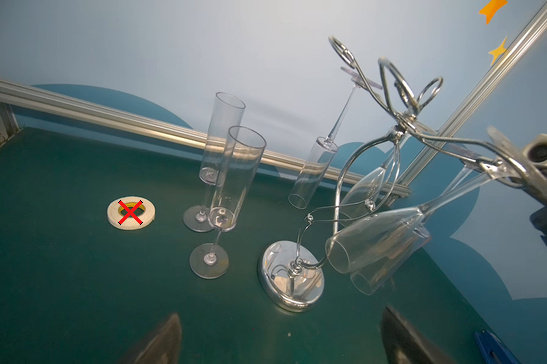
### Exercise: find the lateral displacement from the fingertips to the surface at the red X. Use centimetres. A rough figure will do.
The lateral offset of the surface at the red X from the gripper fingertips is 27 centimeters left.

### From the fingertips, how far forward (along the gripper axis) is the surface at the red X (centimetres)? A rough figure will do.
Moving straight along its axis, the tool tip reaches the level of the surface at the red X after 27 centimeters.

